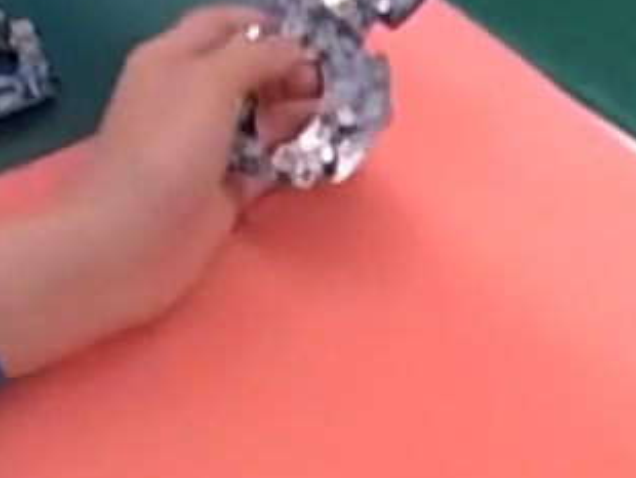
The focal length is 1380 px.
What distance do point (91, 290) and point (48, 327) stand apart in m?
0.019

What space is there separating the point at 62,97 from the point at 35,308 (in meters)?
0.146

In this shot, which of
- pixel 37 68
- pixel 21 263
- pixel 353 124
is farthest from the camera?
pixel 37 68

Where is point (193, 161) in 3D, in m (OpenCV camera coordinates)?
(-0.041, -0.025, 0.450)

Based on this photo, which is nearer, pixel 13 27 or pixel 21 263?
pixel 21 263

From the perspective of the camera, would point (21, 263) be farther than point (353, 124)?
No

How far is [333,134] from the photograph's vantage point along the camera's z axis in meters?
0.476

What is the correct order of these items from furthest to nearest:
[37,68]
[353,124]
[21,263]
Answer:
1. [37,68]
2. [353,124]
3. [21,263]

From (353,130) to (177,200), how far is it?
0.073m

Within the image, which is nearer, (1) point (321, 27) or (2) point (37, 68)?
(1) point (321, 27)

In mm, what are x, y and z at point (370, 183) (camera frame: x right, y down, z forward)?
(19, -20, 516)

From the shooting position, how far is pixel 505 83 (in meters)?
0.554

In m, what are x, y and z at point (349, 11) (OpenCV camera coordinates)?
(0.011, -0.081, 0.501)

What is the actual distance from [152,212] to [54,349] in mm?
55

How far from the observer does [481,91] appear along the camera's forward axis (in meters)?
0.546

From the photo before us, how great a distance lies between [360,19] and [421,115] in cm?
4.7

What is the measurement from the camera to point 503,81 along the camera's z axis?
55.4cm

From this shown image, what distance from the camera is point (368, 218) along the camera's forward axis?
0.516 metres

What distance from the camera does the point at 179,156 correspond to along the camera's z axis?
444 mm

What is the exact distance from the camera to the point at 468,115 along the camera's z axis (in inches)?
21.38

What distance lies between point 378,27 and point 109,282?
0.459 ft

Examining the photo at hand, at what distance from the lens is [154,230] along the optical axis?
435mm

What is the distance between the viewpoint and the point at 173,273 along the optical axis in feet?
1.463
